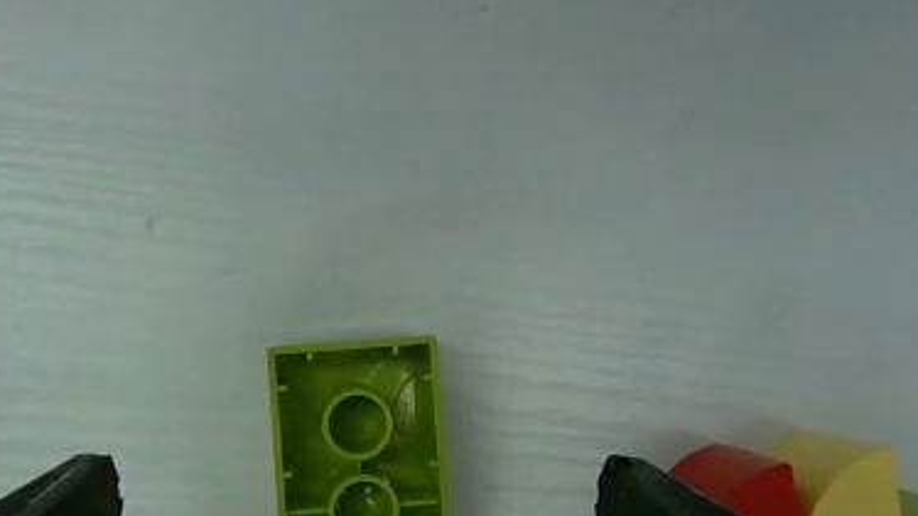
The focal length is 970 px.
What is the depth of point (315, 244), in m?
0.202
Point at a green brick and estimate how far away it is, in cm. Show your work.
Pixel: (357, 406)
Endpoints: (281, 515), (445, 504)
Apparent size = √((445 − 281)² + (515 − 504)²) = 164 px
Actual size ≈ 3.1 cm
Depth = focal length × actual size ÷ apparent size = 970 × 3.1 ÷ 164 = 18.3 cm
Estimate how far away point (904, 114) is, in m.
0.208
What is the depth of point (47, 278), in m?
0.200
